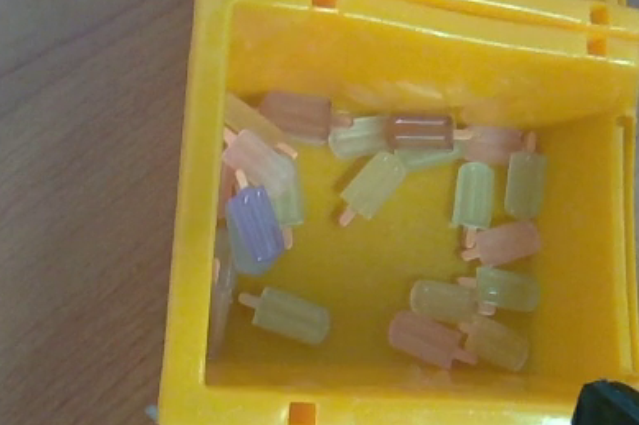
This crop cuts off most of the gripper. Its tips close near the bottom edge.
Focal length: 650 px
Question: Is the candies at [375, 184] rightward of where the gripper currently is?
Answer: Yes

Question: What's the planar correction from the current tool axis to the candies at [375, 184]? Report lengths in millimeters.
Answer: Move the gripper 39 millimetres to the right and 31 millimetres down.

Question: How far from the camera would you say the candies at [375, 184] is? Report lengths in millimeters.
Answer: I'd say 250 millimetres.

